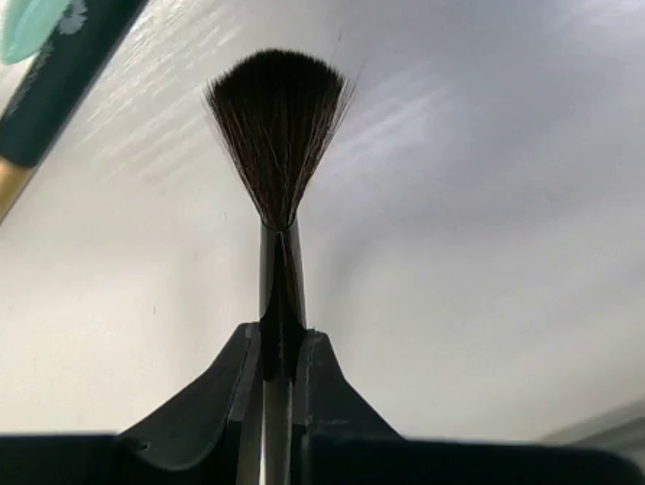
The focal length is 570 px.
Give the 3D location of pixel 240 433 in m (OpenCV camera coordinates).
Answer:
(-0.012, 0.027, 0.078)

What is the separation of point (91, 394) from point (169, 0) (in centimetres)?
15.6

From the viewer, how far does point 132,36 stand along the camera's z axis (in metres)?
0.15

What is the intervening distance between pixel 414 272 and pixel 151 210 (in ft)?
0.29

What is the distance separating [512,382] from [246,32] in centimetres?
16.7

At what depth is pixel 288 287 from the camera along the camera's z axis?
0.400 ft

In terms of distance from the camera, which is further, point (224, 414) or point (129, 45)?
point (129, 45)

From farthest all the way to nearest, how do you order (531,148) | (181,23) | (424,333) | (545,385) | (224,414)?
(545,385) → (424,333) → (531,148) → (181,23) → (224,414)

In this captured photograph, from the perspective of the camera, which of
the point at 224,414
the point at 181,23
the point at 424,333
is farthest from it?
the point at 424,333

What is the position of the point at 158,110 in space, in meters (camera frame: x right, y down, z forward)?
(-0.045, -0.036, 0.157)

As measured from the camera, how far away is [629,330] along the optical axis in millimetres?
214

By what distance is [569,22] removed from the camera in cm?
14.9

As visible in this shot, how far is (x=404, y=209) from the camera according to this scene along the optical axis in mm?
179

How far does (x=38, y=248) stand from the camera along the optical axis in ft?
0.59

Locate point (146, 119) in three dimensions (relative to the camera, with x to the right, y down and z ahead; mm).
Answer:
(-49, -34, 159)

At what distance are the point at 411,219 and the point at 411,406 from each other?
92 mm

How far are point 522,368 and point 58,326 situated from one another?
17.7 cm

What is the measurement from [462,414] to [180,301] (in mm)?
128

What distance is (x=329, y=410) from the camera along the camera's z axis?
88 mm

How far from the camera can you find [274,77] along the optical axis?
109 millimetres

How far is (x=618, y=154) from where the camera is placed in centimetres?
17.1

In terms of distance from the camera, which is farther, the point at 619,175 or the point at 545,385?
the point at 545,385

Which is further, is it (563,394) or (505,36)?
(563,394)
